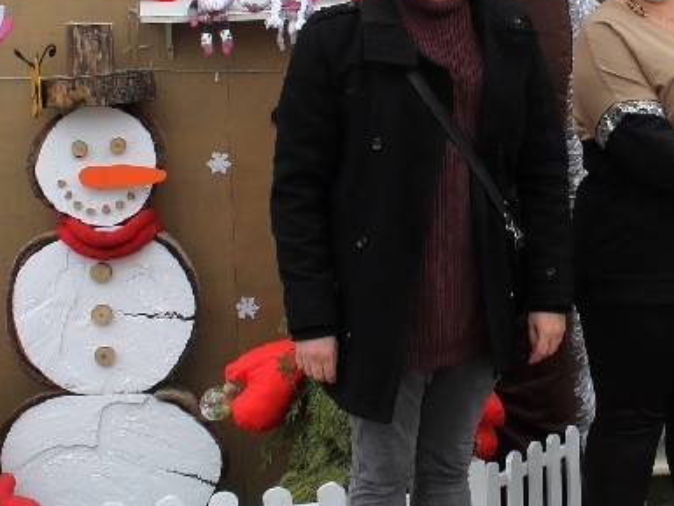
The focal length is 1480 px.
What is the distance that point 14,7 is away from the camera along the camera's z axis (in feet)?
15.6

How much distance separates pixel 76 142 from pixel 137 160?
0.62 feet

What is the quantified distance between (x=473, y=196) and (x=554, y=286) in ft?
1.01

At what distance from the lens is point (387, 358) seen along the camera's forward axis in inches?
132

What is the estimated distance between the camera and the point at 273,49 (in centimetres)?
481

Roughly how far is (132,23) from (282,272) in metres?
1.69

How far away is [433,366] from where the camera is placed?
11.3 ft

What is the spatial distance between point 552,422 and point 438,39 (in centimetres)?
182

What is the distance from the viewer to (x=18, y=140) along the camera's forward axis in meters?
4.81

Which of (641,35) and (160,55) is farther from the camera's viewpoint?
(160,55)

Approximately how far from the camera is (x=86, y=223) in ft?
15.3

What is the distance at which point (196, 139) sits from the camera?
4.85m

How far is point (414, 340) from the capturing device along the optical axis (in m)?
3.43

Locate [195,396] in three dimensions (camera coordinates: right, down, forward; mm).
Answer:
(-445, 456, 4889)

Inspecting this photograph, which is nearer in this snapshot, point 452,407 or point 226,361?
point 452,407

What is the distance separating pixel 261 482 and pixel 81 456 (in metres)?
0.61

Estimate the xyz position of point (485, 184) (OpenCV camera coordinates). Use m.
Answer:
(0.34, -0.16, 3.40)

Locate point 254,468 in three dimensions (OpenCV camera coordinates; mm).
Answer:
(-261, 704, 4999)

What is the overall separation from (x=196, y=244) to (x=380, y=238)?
64.5 inches

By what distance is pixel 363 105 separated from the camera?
3.34 m
